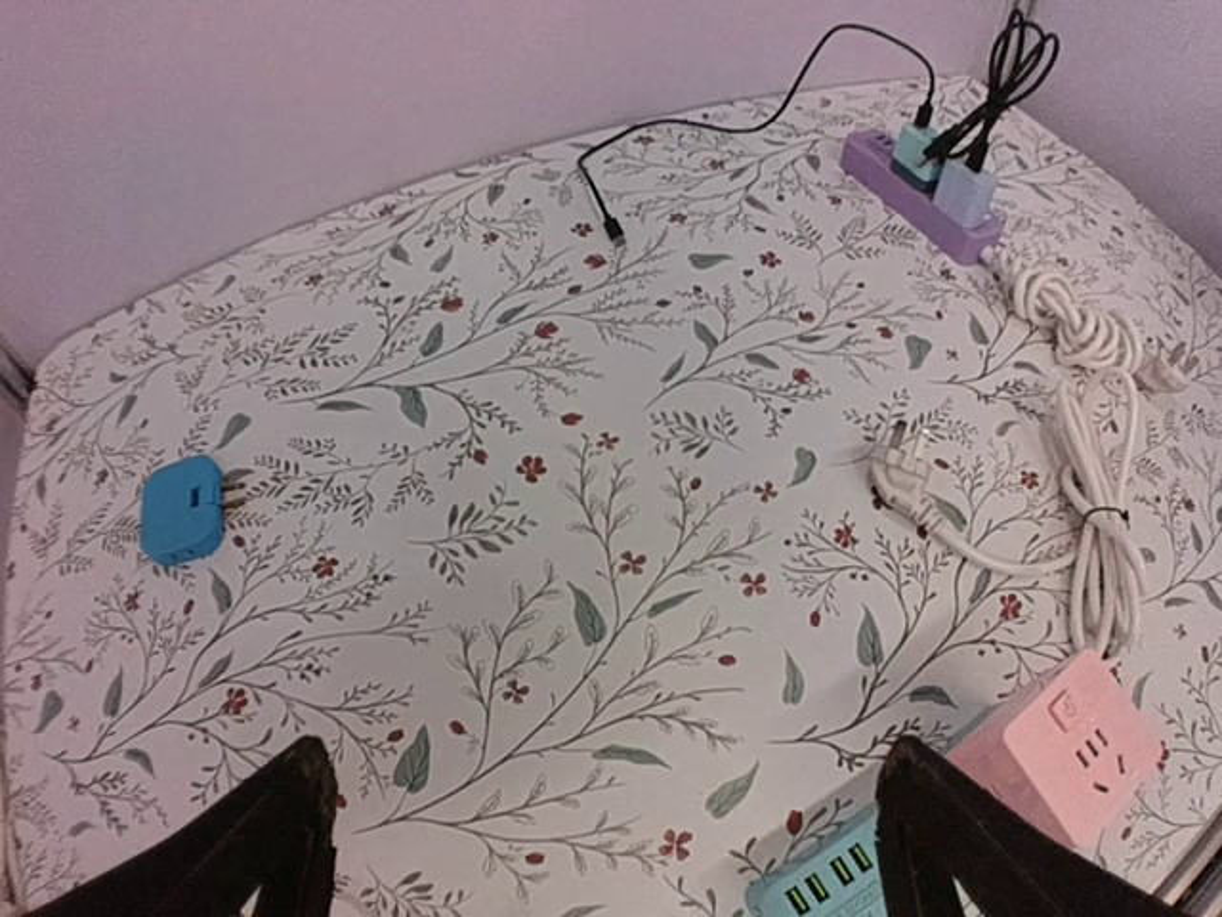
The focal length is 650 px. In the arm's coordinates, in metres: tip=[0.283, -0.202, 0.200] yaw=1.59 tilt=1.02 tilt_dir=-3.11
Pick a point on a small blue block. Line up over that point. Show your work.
Small blue block: at (180, 511)
Spot straight below the gripper: (615, 818)
Error right in the image ≈ -0.261 m
Error up in the image ≈ 0.147 m
Image right, in the arm's axes = (cos(yaw), sin(yaw)) = (cos(1.59), sin(1.59)) = (-0.019, 1.000)
Image up, in the arm's axes = (-sin(yaw), cos(yaw)) = (-1.000, -0.019)
Move = error right × image right + error up × image up = -0.261 × (-0.019, 1.000) + 0.147 × (-1.000, -0.019) = (-0.142, -0.264) m
New position = tip + move = (0.283, -0.202) + (-0.142, -0.264) = (0.141, -0.466) m
Length of the move = √((-0.142)² + (-0.264)²) = 0.300 m
Lined up before the move (within 0.02 m)? 0.300 ≥ 0.02, so no
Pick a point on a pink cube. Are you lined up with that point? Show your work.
Pink cube: at (1066, 749)
Spot straight below the gripper: (615, 818)
Error right in the image ≈ 0.165 m
Error up in the image ≈ 0.002 m
Image right, in the arm's axes = (cos(yaw), sin(yaw)) = (cos(1.59), sin(1.59)) = (-0.019, 1.000)
Image up, in the arm's axes = (-sin(yaw), cos(yaw)) = (-1.000, -0.019)
Move = error right × image right + error up × image up = 0.165 × (-0.019, 1.000) + 0.002 × (-1.000, -0.019) = (-0.005, 0.165) m
New position = tip + move = (0.283, -0.202) + (-0.005, 0.165) = (0.278, -0.037) m
Length of the move = √((-0.005)² + 0.165²) = 0.165 m
Lined up (within 0.02 m)? 0.165 ≥ 0.02, so no
